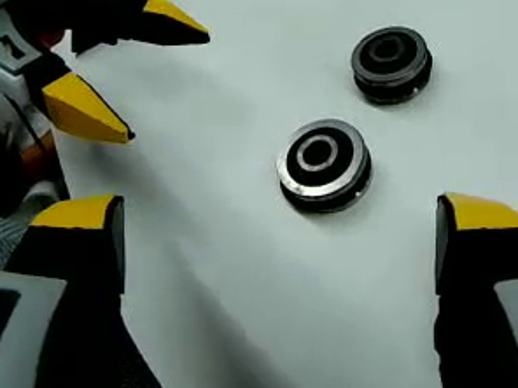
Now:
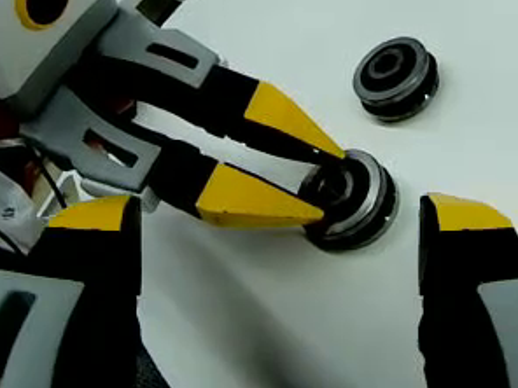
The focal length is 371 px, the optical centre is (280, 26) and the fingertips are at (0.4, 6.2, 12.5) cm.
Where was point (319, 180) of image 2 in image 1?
[303, 143]
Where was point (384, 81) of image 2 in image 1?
[382, 64]
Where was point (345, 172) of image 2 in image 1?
[331, 141]
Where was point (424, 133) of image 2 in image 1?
[412, 120]
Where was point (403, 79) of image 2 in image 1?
[401, 68]
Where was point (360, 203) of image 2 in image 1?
[341, 172]
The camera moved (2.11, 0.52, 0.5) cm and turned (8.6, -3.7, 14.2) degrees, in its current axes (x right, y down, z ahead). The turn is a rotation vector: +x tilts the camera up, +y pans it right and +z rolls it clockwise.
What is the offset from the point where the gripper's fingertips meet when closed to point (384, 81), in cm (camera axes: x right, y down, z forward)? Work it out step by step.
Same point in image 1: (382, 64)
Lens distortion: small
With the camera's turn undone = (382, 64) rotated by (-8.6, 3.7, -14.2) degrees = (424, 92)
Parallax in x = 424 - 384 = 40 px
Pixels from centre = 424 - 280 = 144 px
Depth = (focal length * move right - pixels from centre * move ahead) / parallax = (371 * 2.11 - 144 * 0.5) / 40 = (782.81 - 72) / 40 = 710.81 / 40 = 17.8 cm
Right of the camera ≈ 5.2 cm
Down from the camera ≈ 2.8 cm
From the fingertips = (right, down, depth) - fingertips = (5.2, 2.8, 17.8) - (0.4, 6.2, 12.5) = (4.8, -3.4, 5.3) cm
Between the fingers? no
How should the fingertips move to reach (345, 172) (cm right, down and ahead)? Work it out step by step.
Same point in image 1: (331, 141)
Lens distortion: large, but it has little effect on this depth
With the camera's turn undone = (331, 141) rotated by (-8.6, 3.7, -14.2) degrees = (395, 186)
Parallax in x = 395 - 345 = 50 px
Pixels from centre = 395 - 280 = 115 px
Depth = (focal length * move right - pixels from centre * move ahead) / parallax = (371 * 2.11 - 115 * 0.5) / 50 = (782.81 - 57.5) / 50 = 725.31 / 50 = 14.5 cm
Right of the camera ≈ 2.7 cm
Down from the camera ≈ 6.1 cm
From the fingertips = (right, down, depth) - fingertips = (2.7, 6.1, 14.5) - (0.4, 6.2, 12.5) = (2.3, -0.1, 2.0) cm
Between the fingers? no
